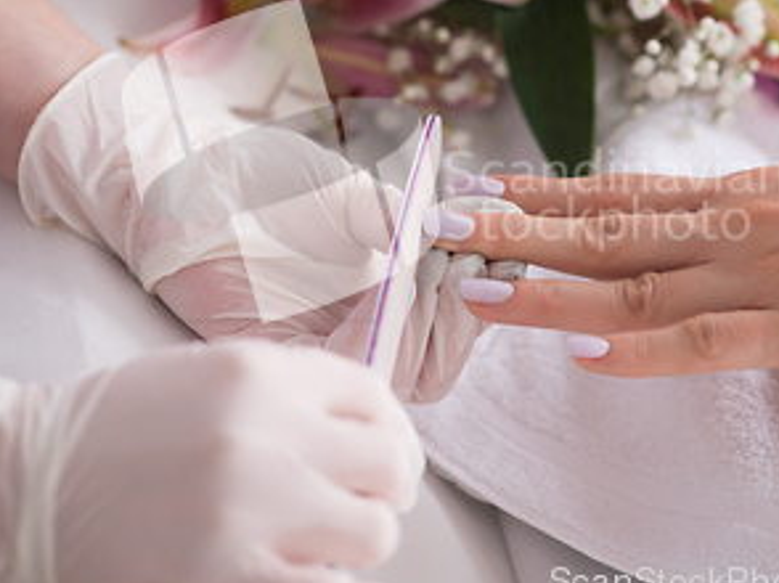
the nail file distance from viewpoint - 345 mm
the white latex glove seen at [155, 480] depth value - 279 mm
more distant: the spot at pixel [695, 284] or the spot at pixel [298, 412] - the spot at pixel [695, 284]
